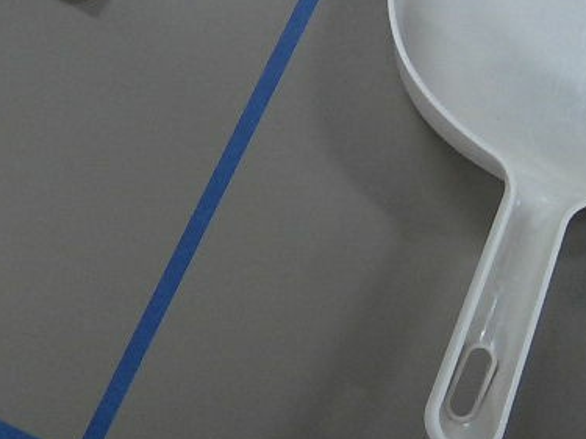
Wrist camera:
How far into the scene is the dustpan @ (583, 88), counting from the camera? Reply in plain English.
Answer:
The dustpan @ (583, 88) appears at a camera distance of 39 centimetres.
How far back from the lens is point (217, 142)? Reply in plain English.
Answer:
From where the picture was taken, point (217, 142) is about 40 centimetres away.
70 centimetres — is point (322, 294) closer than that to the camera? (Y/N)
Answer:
Y
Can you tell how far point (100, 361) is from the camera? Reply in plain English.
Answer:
The distance from the camera to point (100, 361) is 39 centimetres.
